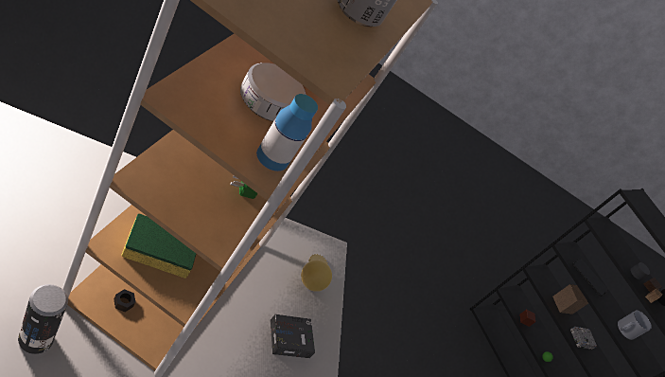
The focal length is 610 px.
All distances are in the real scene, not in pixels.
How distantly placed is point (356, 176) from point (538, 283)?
0.952 m

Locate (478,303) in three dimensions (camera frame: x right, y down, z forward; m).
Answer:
(0.634, 0.500, 2.686)

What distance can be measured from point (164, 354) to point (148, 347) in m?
0.031

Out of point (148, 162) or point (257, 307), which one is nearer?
point (148, 162)

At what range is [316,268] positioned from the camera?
4.205ft

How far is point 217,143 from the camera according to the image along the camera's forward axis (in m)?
0.740

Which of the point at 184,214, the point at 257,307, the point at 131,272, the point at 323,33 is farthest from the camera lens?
the point at 257,307

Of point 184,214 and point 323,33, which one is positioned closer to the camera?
point 323,33

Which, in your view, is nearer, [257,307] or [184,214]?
[184,214]

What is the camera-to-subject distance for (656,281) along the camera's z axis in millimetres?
2182

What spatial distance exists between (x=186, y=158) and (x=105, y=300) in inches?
13.16

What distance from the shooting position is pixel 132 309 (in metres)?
1.085

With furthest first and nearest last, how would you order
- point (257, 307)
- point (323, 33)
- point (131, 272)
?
point (257, 307)
point (131, 272)
point (323, 33)

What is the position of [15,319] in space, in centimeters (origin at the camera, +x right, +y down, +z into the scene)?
(-51.5, 21.3, 98.5)

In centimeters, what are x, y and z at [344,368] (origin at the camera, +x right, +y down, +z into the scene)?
(4.4, 64.5, 220.8)

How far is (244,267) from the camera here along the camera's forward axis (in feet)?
4.179

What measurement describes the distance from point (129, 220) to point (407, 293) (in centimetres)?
176.9

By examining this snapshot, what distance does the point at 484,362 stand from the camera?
2.564 m

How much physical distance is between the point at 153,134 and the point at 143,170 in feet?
5.516

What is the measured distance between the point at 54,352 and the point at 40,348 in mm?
35

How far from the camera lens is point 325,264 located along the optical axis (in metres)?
1.299

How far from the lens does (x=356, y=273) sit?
2.531m

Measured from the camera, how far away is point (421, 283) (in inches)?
105.50
